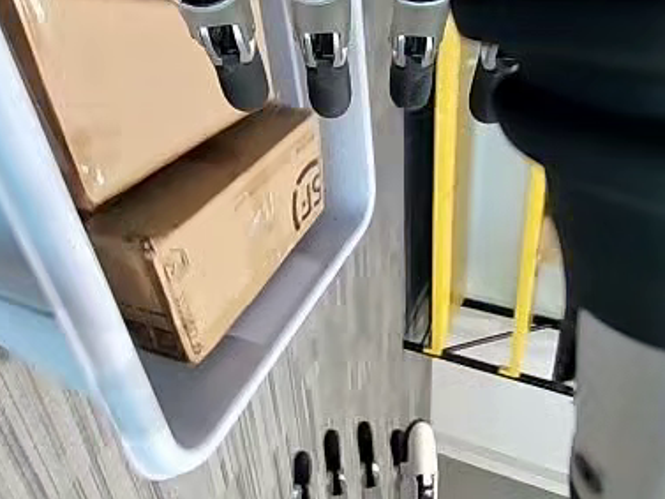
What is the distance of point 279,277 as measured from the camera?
51.3 centimetres

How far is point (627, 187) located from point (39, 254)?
23.5 centimetres

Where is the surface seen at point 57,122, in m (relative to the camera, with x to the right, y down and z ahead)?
(-0.160, -0.075, 0.329)

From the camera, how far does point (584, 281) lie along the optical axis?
0.07 meters

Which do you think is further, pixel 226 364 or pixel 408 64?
pixel 226 364

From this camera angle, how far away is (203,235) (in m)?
0.41

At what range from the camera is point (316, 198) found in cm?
56.8

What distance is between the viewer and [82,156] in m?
0.35

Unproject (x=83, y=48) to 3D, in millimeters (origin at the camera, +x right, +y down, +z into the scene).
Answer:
(-148, -120, 333)

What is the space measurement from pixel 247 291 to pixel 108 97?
0.626 ft

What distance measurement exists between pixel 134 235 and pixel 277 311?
0.15m

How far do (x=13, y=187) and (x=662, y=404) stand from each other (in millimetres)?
227

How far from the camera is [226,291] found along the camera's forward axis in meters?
0.45

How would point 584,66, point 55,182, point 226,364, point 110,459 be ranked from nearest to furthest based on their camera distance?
point 584,66, point 55,182, point 226,364, point 110,459

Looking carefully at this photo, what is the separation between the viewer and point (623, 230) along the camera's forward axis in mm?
58

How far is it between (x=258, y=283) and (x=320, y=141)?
0.16 m

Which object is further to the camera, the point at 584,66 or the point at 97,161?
the point at 97,161

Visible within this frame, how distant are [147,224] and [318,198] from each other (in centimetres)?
22.2

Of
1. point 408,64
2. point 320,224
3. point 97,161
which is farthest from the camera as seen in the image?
point 320,224

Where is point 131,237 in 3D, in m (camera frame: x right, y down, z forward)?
(-0.131, -0.009, 0.368)

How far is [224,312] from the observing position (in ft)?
1.47

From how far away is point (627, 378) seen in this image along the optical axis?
0.223 feet

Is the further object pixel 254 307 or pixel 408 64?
pixel 254 307
